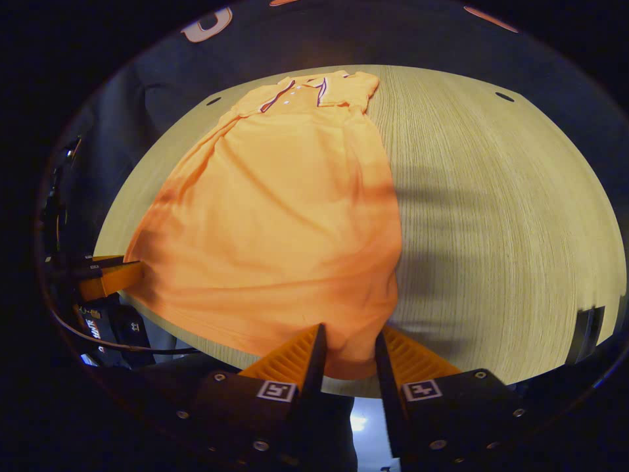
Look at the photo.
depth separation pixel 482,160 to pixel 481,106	52 mm.
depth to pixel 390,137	206 mm.
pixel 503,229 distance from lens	131 mm.
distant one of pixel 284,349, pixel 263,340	Pixel 263,340.
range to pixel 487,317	108 mm.
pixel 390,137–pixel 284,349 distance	248 mm.
